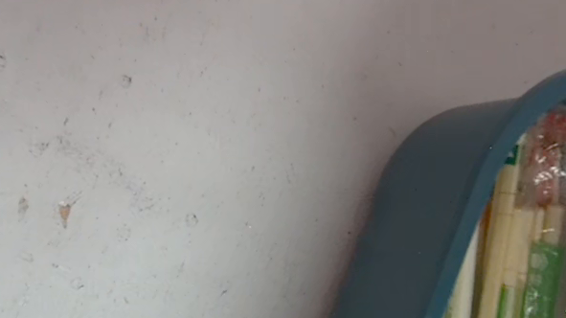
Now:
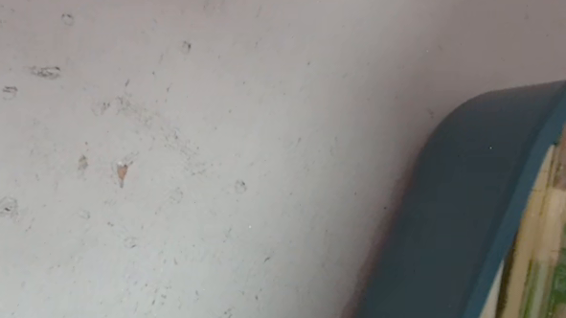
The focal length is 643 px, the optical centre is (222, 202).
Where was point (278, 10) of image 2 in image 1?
[223, 37]
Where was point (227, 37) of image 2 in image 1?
[170, 69]
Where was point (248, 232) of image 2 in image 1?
[202, 266]
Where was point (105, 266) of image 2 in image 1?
[52, 309]
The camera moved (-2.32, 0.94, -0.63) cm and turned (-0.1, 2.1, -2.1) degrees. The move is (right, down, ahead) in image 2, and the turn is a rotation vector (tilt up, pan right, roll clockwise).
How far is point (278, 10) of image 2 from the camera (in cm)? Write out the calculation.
Match in image 1: (223, 37)
Lens distortion: small, but non-square pixels can throw off triangulation
Estimated depth ≈ 20.7 cm
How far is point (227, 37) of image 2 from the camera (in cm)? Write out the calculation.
Match in image 1: (170, 69)
Lens distortion: small, but non-square pixels can throw off triangulation
Estimated depth ≈ 20.2 cm
